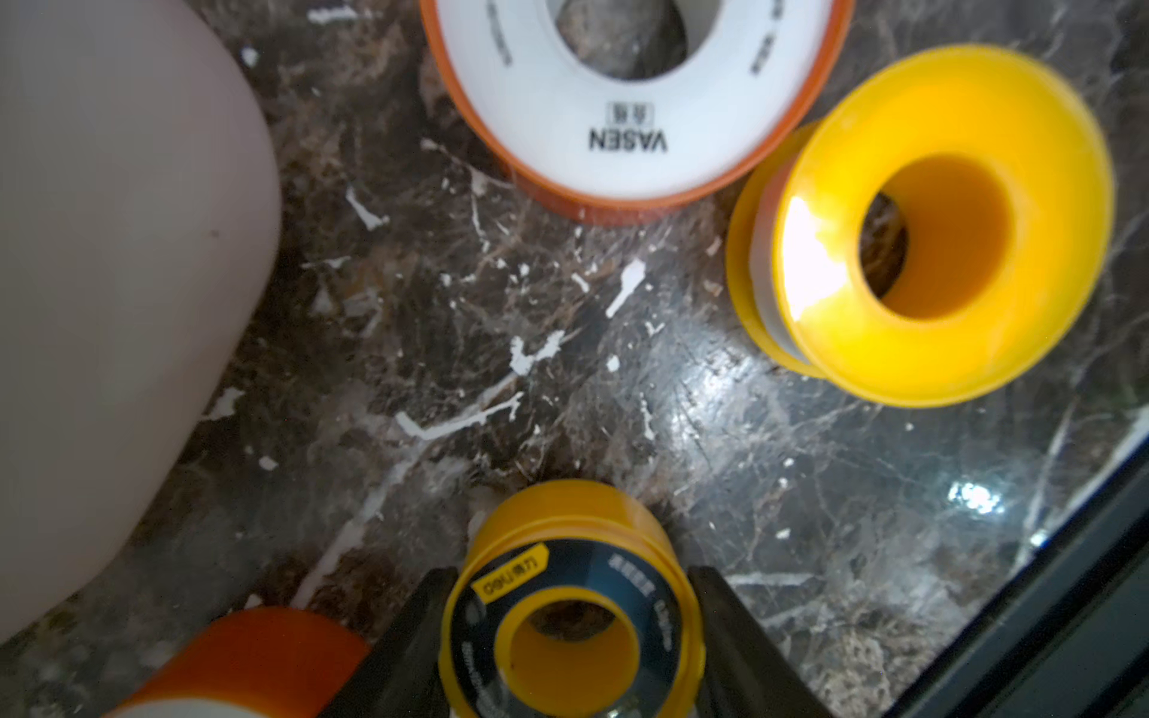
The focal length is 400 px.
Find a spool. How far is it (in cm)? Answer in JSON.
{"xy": [572, 619], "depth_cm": 11.0}
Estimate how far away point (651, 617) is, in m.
0.08
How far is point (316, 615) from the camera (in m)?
0.11
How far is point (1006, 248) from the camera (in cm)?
7.2
